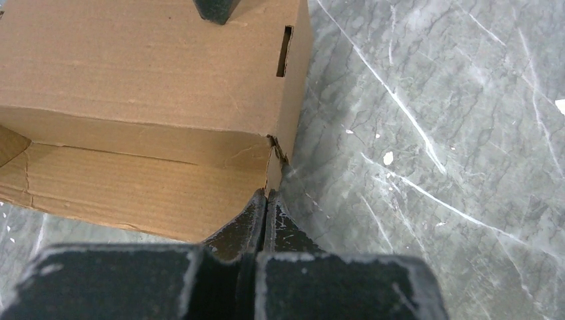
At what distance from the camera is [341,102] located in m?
0.186

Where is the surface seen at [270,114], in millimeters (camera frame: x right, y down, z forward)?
(-5, -22, 132)

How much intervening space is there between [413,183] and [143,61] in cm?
16.4

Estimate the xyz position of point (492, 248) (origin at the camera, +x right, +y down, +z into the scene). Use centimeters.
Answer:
(11.5, 4.7, 15.5)

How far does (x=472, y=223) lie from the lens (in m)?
0.159

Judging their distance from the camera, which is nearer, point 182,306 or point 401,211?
point 182,306

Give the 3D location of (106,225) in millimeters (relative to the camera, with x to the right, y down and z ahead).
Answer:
(-109, 40, 178)

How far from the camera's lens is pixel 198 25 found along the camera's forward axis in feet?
0.488

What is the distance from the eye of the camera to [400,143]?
0.574ft

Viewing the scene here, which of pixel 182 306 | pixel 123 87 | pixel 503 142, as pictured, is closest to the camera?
pixel 182 306

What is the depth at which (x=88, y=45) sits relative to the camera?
0.156 meters

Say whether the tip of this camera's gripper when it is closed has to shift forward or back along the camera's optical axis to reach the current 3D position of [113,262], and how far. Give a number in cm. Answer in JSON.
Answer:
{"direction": "back", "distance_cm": 11.6}

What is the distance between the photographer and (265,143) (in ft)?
0.447

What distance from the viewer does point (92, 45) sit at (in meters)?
0.156

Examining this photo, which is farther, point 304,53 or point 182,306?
point 304,53

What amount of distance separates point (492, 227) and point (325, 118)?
4.42 inches

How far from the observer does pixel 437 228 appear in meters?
0.161

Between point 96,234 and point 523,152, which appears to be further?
point 96,234

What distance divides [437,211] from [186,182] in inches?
5.87

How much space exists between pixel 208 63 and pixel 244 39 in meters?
0.021

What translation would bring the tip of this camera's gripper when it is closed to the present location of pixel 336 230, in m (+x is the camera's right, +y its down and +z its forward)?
(0.038, 0.022, 0.018)

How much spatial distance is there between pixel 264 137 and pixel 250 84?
0.089ft

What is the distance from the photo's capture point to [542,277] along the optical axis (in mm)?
149

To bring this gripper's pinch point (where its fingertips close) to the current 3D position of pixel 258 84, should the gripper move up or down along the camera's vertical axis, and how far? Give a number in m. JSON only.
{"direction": "up", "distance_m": 0.054}

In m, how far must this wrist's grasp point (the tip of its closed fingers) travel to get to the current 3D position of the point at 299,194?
0.031

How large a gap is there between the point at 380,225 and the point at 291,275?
0.146m

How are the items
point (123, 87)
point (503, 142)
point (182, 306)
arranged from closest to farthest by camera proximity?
point (182, 306) < point (123, 87) < point (503, 142)
